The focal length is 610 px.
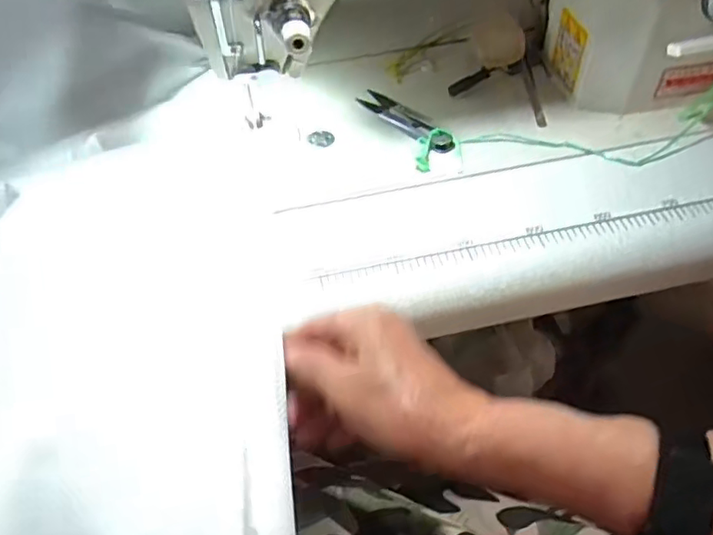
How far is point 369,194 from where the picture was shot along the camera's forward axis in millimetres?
441

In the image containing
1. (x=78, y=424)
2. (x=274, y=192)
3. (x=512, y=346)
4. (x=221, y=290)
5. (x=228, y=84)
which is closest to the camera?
(x=78, y=424)

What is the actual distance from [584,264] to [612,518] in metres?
0.174

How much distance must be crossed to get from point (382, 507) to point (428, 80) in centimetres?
34.4

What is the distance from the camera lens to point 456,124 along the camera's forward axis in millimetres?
480

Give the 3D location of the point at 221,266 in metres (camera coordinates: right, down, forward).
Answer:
(-0.085, -0.001, 0.387)

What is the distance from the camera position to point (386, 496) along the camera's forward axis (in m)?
0.451

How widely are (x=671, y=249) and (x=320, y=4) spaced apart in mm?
276

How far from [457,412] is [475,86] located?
0.318m

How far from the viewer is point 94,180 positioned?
1.350 ft

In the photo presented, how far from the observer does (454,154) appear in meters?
0.462

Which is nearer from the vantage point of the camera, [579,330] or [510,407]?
[510,407]

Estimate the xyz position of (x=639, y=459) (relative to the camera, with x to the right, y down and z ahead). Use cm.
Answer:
(12.4, 8.4, 26.9)

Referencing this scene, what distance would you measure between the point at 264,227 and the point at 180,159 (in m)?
0.091

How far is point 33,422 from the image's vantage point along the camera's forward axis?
29.6cm

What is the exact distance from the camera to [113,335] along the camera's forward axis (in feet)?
1.104

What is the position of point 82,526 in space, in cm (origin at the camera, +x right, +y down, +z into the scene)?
(-12.7, 12.0, 28.5)

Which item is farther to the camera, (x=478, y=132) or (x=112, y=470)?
(x=478, y=132)

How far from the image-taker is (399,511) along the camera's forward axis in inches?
17.24

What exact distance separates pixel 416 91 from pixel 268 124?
12.7 cm

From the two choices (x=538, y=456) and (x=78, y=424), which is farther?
(x=78, y=424)

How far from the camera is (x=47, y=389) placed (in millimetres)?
307

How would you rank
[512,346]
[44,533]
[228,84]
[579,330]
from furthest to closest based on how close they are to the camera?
[579,330]
[512,346]
[228,84]
[44,533]
